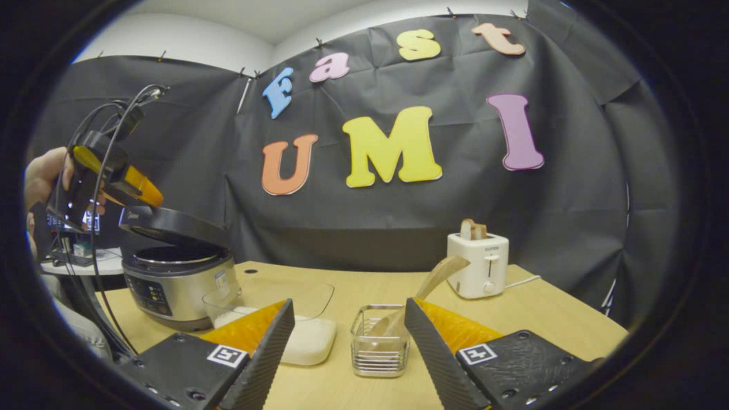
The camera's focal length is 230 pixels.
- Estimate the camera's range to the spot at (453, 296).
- 485 millimetres.
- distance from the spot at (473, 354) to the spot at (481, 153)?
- 694 millimetres.
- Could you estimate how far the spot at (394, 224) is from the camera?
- 739 millimetres.
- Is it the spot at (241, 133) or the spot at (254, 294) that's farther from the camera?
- The spot at (241, 133).
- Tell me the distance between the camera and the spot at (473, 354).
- 62 millimetres.
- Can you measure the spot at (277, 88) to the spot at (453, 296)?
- 1447 millimetres.
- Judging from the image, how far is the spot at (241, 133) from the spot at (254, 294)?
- 1099 millimetres.
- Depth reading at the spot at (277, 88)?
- 1134 millimetres.
